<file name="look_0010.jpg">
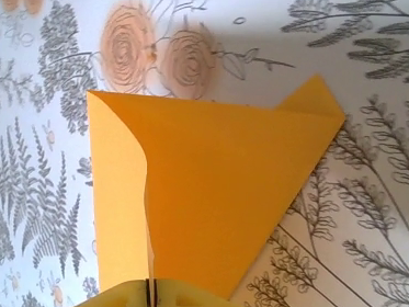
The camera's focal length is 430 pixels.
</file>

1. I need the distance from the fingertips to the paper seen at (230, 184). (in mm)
43 millimeters
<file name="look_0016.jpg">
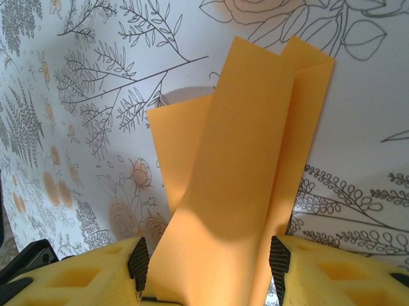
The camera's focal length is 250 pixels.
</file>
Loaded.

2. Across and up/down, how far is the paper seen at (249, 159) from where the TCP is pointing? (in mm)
right by 13 millimeters and up by 35 millimeters
